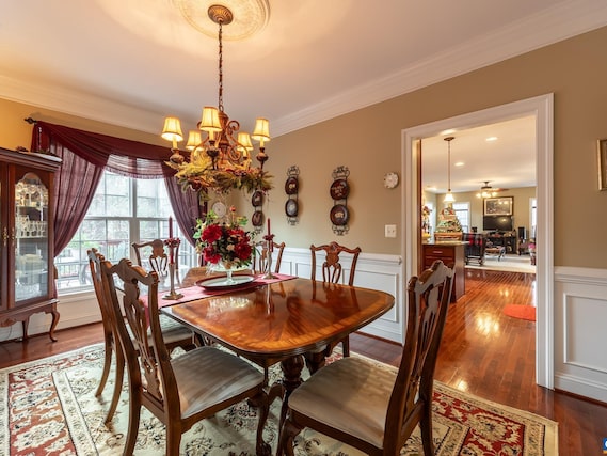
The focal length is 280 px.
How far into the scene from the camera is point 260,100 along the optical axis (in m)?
3.27

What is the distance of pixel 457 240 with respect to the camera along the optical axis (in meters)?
5.04

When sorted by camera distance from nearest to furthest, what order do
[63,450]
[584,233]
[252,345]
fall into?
[252,345], [63,450], [584,233]

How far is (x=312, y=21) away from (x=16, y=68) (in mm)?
2774

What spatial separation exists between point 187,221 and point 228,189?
2.21 m

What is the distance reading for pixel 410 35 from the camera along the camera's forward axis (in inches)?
85.6

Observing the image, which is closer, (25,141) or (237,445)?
(237,445)

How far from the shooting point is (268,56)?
2381 mm

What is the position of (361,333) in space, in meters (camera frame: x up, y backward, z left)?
(-1.17, -3.12, -0.63)

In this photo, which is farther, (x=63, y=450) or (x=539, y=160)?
(x=539, y=160)

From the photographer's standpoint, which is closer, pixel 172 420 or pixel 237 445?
pixel 172 420

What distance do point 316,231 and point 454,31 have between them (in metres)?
2.31

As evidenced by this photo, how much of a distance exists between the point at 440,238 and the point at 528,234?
7406mm

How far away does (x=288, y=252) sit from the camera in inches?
152

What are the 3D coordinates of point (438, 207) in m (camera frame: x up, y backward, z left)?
(0.88, -12.22, -5.85)

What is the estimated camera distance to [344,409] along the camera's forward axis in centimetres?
114

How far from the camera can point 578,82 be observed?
1.95 metres

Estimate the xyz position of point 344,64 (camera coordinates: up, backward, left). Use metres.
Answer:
(1.49, -2.55, -0.36)

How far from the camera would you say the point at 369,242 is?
305cm

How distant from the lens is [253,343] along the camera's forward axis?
109cm

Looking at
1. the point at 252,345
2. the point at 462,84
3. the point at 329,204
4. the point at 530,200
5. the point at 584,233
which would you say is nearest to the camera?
the point at 252,345

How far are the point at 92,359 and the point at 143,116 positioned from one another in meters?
2.83

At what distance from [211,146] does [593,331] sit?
2.84 m
